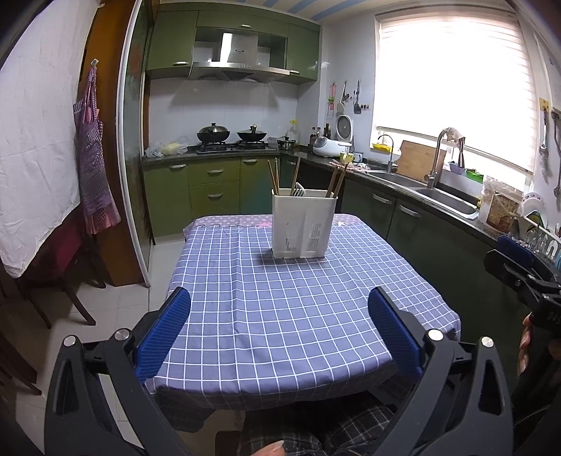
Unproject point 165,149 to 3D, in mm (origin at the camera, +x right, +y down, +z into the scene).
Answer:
(-1034, -734, 1684)

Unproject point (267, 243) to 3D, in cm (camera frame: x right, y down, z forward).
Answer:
(-2.9, 3.8, 58.2)

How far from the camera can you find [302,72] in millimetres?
1820

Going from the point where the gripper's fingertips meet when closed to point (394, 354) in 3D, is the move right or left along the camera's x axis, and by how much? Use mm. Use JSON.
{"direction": "right", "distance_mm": 52}

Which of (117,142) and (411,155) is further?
(411,155)

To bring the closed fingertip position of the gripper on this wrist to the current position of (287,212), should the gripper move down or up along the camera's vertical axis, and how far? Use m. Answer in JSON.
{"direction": "up", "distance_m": 0.073}

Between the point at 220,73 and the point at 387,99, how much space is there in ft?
5.103

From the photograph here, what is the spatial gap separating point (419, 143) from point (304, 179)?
0.974 m

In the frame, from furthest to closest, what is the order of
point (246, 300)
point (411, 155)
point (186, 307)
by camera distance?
point (411, 155) > point (246, 300) > point (186, 307)

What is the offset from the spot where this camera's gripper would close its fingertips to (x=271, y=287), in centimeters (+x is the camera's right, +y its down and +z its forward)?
(-1.3, 8.2, 29.5)

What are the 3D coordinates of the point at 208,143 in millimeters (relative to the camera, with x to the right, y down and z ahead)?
(-677, -835, 1908)

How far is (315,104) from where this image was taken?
2.066 m

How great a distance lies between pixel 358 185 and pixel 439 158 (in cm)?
61.3

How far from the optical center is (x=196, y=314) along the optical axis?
34.2cm

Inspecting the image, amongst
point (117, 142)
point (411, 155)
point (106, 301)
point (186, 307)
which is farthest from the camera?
point (411, 155)

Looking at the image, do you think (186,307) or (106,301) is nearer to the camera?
(186,307)

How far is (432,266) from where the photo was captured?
806 millimetres

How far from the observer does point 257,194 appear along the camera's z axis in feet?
6.795

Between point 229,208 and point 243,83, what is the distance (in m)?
1.433

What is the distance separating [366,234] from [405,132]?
125.6cm

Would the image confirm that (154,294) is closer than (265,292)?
No

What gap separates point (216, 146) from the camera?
193.7 cm

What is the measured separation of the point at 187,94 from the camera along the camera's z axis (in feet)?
5.848

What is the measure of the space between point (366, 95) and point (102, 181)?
2114mm

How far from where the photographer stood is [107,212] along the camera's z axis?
1006 mm

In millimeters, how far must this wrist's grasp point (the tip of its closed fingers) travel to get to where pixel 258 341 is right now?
226

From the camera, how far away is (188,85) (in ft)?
5.693
